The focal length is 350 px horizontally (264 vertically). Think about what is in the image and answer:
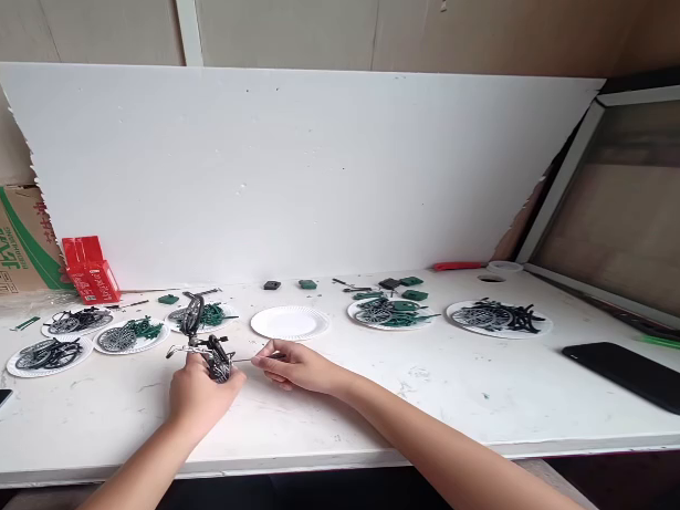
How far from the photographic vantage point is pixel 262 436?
36.9 centimetres

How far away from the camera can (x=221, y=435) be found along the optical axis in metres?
0.357

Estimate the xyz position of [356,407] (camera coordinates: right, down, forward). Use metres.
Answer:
(0.024, 0.238, 0.402)

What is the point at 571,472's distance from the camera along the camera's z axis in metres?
0.818

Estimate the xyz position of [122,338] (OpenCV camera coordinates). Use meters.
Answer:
(-0.399, 0.201, 0.550)

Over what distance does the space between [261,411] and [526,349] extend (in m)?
0.445

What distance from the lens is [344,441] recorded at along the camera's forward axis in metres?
0.385

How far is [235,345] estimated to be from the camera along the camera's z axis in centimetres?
55.4

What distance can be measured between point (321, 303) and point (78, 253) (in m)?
0.567

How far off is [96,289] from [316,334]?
0.532 metres

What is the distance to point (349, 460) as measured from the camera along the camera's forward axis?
377mm

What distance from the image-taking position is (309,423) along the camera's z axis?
0.405 metres

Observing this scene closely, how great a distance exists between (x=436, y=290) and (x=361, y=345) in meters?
0.319

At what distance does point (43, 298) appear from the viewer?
0.642 m

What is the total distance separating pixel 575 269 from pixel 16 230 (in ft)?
4.173

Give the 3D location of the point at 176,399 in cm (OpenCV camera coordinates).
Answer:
(-18.9, 23.1, 35.5)

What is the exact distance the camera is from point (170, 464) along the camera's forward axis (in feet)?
0.936
